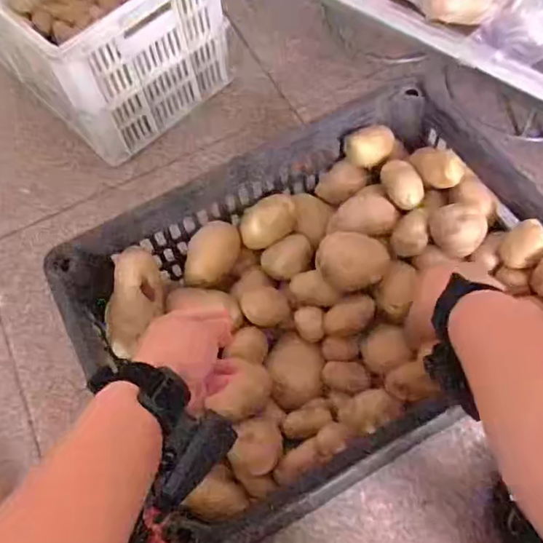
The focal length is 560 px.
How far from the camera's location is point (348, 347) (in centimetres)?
61.7

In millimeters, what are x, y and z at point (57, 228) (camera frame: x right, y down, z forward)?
(-361, -72, 950)

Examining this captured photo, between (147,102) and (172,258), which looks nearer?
(172,258)

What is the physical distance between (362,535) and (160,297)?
1.321 ft

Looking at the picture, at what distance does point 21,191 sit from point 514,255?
79.1cm

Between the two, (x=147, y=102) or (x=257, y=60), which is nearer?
(x=147, y=102)

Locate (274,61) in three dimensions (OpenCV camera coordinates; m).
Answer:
(0.005, -0.403, 1.078)

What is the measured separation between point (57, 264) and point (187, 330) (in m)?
0.231

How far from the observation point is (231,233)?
0.671 m

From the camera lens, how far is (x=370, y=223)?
0.621m

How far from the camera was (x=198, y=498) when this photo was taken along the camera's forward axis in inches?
21.16

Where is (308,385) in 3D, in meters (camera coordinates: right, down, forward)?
(0.041, 0.127, 0.624)

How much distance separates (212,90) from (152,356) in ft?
2.542

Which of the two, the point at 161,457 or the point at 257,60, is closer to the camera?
the point at 161,457

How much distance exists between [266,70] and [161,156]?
0.278m

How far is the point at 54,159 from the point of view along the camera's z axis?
1010mm

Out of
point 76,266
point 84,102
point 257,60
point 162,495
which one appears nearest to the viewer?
point 162,495

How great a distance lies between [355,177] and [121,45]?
1.428 feet

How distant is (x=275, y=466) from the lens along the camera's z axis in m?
0.558

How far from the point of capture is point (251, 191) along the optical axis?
25.89 inches

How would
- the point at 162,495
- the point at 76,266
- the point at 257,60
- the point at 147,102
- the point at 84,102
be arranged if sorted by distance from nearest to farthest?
the point at 162,495
the point at 76,266
the point at 84,102
the point at 147,102
the point at 257,60

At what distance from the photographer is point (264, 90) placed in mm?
1063

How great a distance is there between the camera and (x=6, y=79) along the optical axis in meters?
1.075
